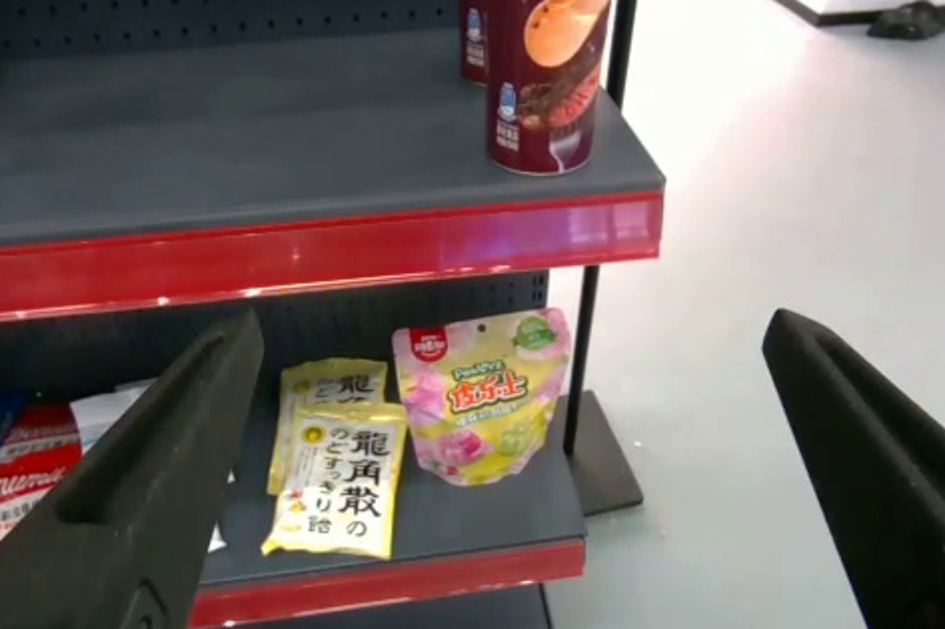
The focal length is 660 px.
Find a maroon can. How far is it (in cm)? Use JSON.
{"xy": [548, 32], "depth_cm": 33.6}
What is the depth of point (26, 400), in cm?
83.7
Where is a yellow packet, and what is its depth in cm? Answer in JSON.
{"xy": [334, 506], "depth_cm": 70.5}
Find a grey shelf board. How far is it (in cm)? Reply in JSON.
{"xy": [282, 132], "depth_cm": 44.5}
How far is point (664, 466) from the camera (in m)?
1.424
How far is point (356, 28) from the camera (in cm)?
58.2
